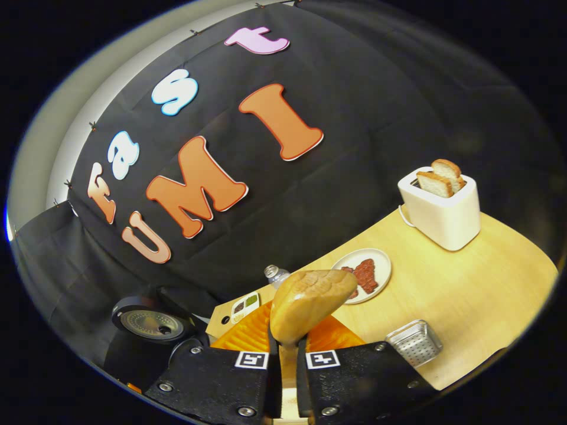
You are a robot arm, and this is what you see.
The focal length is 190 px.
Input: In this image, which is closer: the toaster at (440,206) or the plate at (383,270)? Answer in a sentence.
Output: The toaster is the nearer one.
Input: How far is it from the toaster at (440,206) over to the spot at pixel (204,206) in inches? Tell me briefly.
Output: Somewhere around 28.0in.
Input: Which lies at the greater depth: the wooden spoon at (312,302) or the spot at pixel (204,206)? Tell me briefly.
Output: the spot at pixel (204,206)
